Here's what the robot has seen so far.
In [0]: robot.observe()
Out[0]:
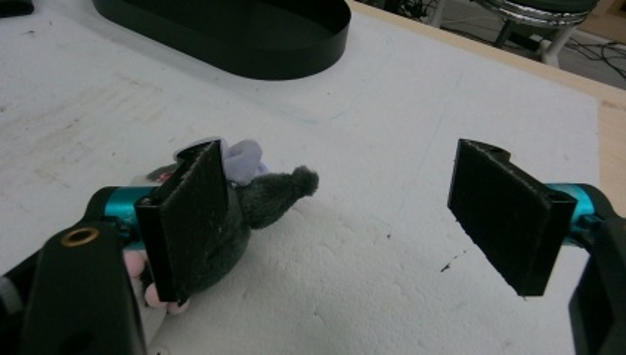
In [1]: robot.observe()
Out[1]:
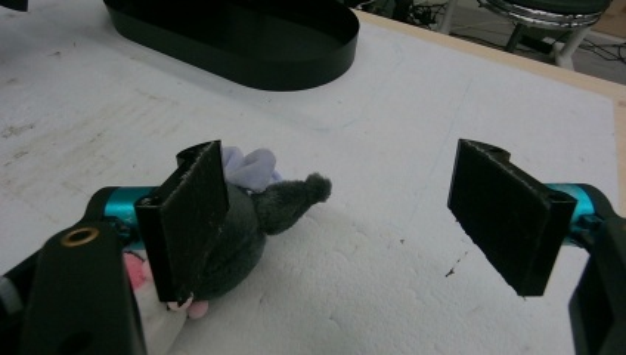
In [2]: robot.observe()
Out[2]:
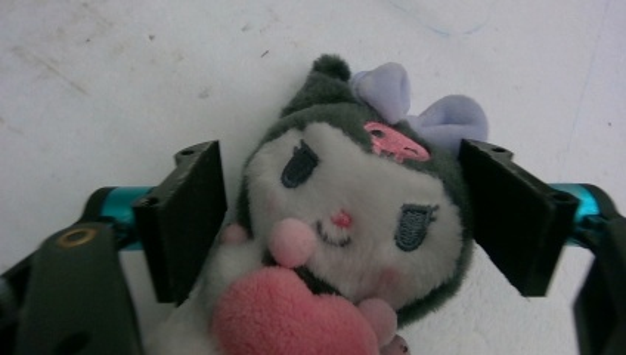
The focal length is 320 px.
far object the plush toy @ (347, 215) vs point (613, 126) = point (613, 126)
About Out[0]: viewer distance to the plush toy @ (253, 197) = 14.7 centimetres
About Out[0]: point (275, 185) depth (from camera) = 15.2 centimetres
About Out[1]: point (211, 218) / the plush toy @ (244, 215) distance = 4.9 centimetres
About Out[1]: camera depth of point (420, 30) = 39.5 centimetres
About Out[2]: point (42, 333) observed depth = 4.6 centimetres
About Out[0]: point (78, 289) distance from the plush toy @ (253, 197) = 9.5 centimetres
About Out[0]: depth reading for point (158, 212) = 6.9 centimetres
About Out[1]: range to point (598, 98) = 30.3 centimetres
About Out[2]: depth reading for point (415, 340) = 11.3 centimetres
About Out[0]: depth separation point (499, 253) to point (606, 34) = 181.0 centimetres
